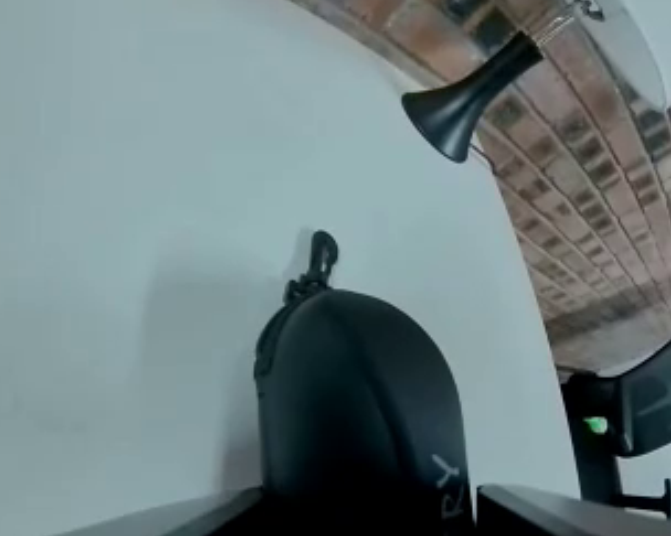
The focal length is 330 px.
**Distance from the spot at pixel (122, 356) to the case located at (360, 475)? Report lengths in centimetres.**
Around 8.6 cm

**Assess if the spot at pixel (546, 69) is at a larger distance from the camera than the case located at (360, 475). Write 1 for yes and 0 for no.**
1

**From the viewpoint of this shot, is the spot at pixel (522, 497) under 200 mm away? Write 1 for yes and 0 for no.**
1

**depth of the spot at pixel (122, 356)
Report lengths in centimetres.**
Around 9.9 cm

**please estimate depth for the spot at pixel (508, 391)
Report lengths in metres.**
Around 0.213 m

